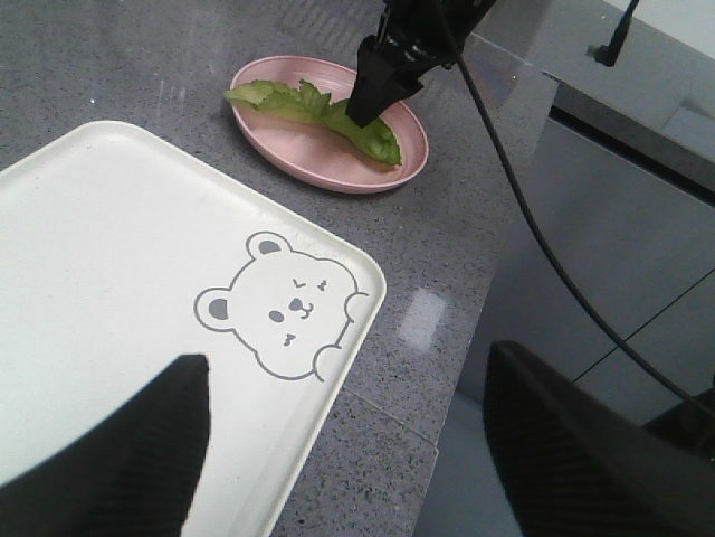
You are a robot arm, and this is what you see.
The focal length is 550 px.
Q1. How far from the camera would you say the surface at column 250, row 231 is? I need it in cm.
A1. 42.4 centimeters.

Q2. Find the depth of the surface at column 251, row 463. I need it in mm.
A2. 307 millimeters.

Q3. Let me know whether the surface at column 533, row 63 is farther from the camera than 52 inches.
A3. No.

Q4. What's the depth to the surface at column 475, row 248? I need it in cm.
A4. 50.4 centimeters.

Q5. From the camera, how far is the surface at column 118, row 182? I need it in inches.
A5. 16.3 inches.

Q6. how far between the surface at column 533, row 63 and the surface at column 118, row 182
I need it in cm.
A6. 66.6 centimeters.

